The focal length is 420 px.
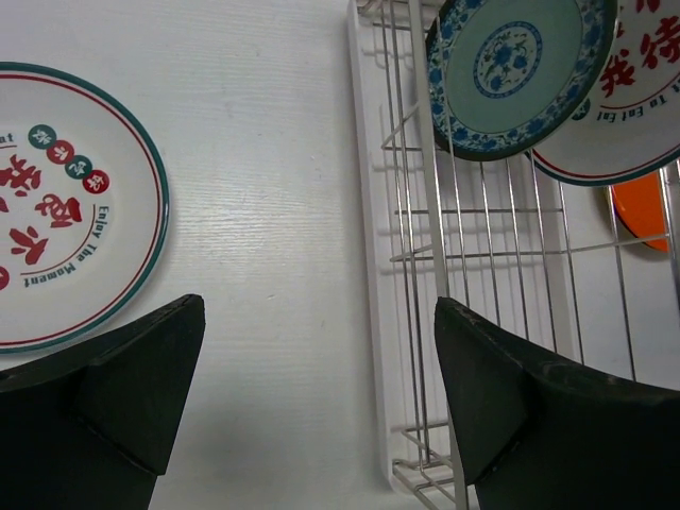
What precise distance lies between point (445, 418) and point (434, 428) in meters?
0.014

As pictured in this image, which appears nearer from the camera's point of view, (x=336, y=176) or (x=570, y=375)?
(x=570, y=375)

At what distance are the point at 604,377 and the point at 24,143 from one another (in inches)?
14.51

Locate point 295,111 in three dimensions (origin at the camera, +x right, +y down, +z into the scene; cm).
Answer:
(-3.1, -12.9, 36.4)

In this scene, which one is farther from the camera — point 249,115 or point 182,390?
point 249,115

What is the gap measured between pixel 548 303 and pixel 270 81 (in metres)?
0.332

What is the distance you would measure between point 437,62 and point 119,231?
0.954ft

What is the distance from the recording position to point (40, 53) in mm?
319

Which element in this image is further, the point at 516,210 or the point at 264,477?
the point at 516,210

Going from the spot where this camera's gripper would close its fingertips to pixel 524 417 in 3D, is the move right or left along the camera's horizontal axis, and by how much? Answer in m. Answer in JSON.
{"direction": "right", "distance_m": 0.042}

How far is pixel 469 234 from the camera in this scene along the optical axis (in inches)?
15.00

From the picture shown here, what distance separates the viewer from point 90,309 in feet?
0.977

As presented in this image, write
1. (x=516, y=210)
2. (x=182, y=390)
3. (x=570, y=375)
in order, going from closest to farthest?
(x=570, y=375) < (x=182, y=390) < (x=516, y=210)

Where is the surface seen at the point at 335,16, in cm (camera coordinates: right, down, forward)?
(0.3, -22.5, 38.4)

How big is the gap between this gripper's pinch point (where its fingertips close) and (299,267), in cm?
19.9

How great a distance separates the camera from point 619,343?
16.40 inches

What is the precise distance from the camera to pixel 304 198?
356 millimetres

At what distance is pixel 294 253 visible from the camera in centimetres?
34.8

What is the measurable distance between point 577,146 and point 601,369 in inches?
9.05

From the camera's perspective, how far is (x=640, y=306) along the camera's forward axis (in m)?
0.428

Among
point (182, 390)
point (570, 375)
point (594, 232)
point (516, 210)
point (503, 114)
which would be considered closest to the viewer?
point (570, 375)

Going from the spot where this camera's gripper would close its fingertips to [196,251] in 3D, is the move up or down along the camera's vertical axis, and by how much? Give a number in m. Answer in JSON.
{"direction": "up", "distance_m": 0.023}

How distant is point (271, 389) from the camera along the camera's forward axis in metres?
0.330

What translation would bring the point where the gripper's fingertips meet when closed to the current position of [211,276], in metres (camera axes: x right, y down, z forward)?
(-0.089, -0.003, 0.180)

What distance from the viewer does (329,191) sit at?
362 mm

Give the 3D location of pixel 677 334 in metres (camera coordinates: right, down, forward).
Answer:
(0.365, 0.079, 0.436)

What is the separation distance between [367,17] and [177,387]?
369 millimetres
